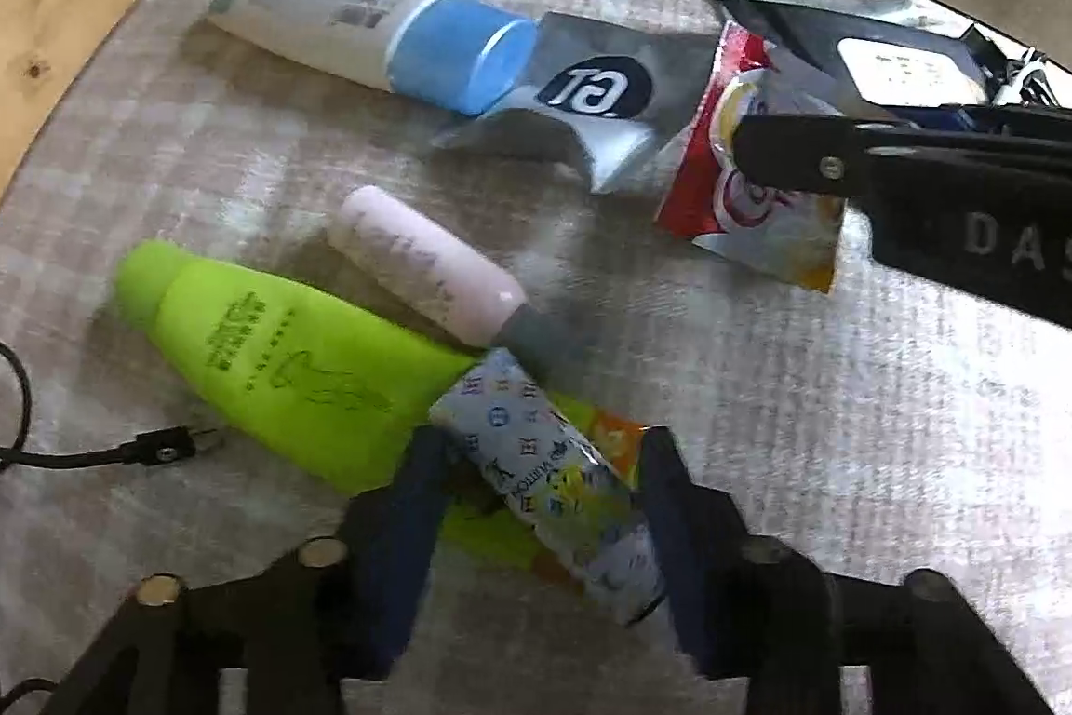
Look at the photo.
What is the real-world size of the pink bottle located at x=422, y=257 at its longest?
=> 6.8 cm.
What's the distance from my viewpoint to the patterned tube located at x=554, y=484?
=> 11.8 cm.
Tell me if the pink bottle located at x=422, y=257 would slide into a 4 cm opening without touching the sides.
=> Yes.
What depth would a depth sensor at the camera report for the checked cloth located at x=878, y=406?
=> 14.2 cm.
How far is the lime-green tube located at x=274, y=360 from me, looking through this camera?
=> 12.8 cm.
